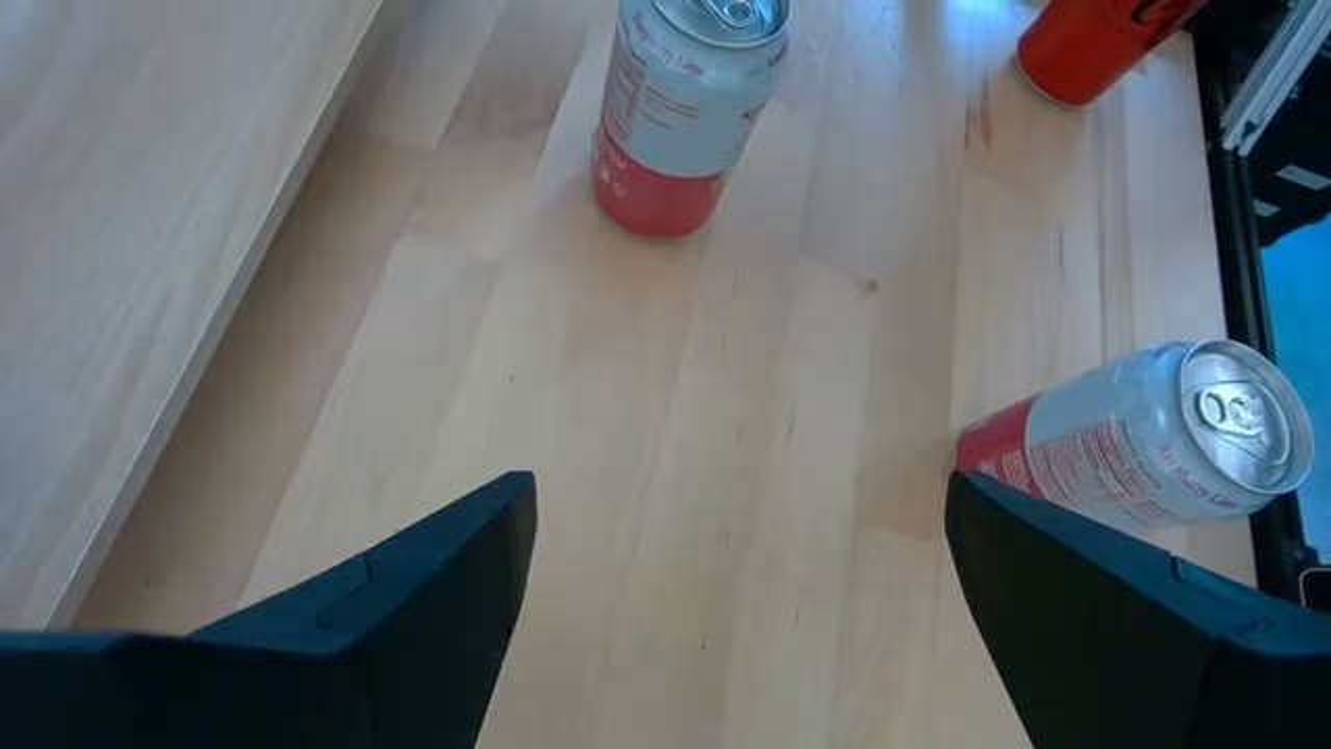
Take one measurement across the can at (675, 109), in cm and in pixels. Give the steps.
Actual span: about 6.3 cm
Edge pixels: (604, 96), (753, 124)
Span in pixels = sqrt((753 - 604)^2 + (124 - 96)^2) = 152 px
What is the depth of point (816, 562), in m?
0.30
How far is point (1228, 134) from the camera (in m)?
0.47
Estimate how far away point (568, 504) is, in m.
0.28
